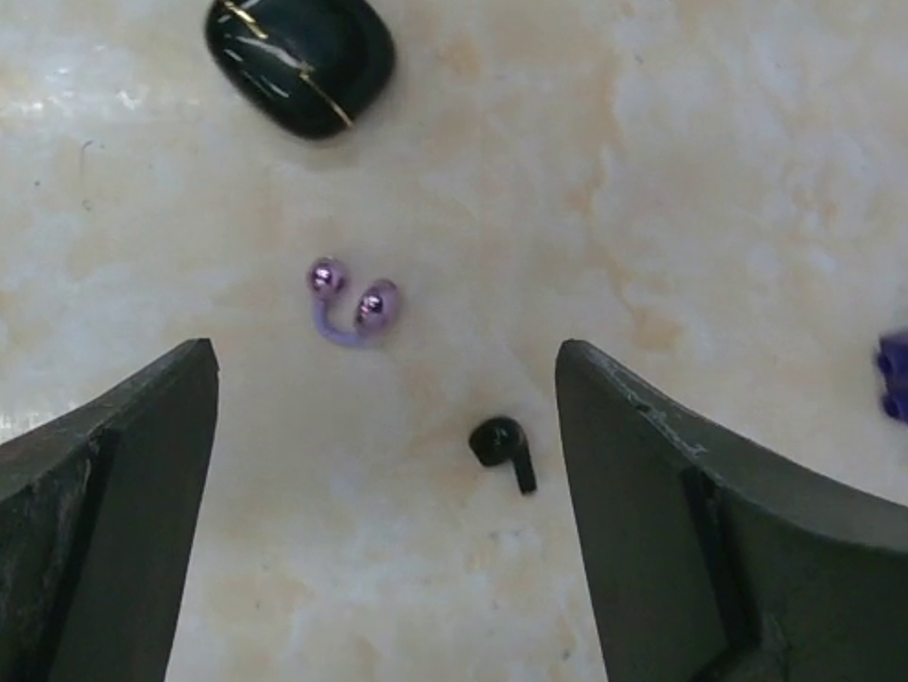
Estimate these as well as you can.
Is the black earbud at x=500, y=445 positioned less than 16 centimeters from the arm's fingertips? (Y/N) Y
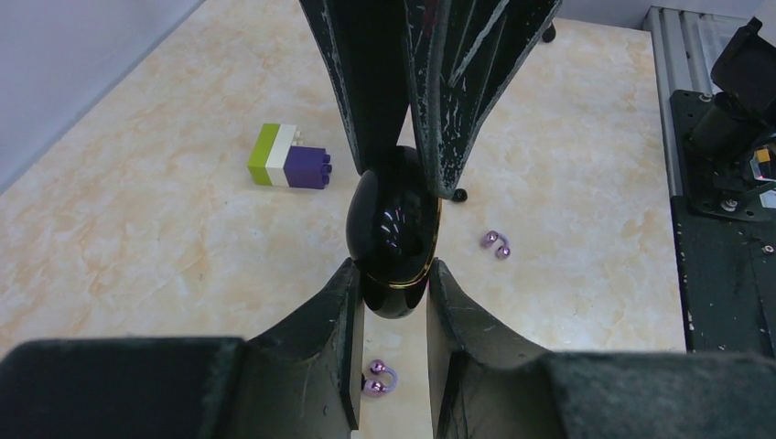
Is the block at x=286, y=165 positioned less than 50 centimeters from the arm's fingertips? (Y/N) Y
